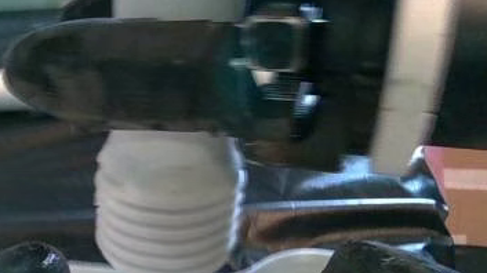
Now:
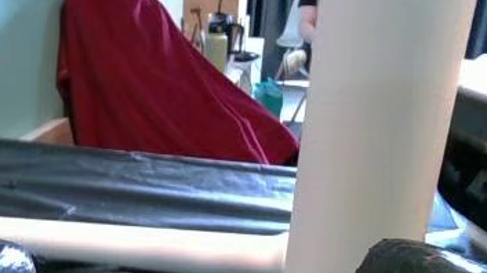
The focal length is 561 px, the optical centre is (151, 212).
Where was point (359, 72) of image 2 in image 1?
out of view
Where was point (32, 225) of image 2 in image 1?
hidden
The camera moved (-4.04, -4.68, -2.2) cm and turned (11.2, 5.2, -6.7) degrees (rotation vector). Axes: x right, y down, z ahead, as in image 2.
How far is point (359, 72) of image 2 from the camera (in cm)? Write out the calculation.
Same point in image 1: out of view, so can't triangulate
Depth ≈ 13.3 cm
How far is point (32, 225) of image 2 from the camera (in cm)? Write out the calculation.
Same point in image 1: hidden, so can't triangulate
Depth ≈ 50.0 cm
